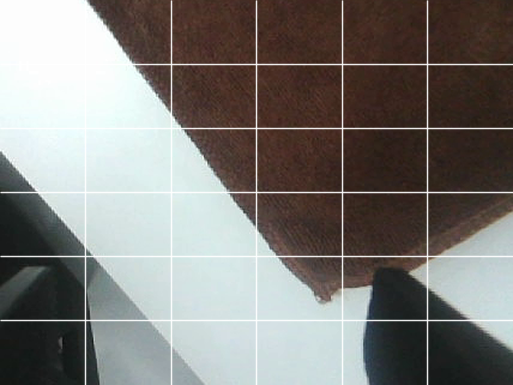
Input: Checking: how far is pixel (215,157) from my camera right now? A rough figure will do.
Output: Approximately 144 mm
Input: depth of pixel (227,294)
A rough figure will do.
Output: Approximately 165 mm
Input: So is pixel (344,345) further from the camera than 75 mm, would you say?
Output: Yes
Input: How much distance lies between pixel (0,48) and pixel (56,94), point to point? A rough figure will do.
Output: Approximately 21 mm
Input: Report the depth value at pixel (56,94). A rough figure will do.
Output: Approximately 159 mm
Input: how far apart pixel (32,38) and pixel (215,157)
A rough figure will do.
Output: Approximately 61 mm
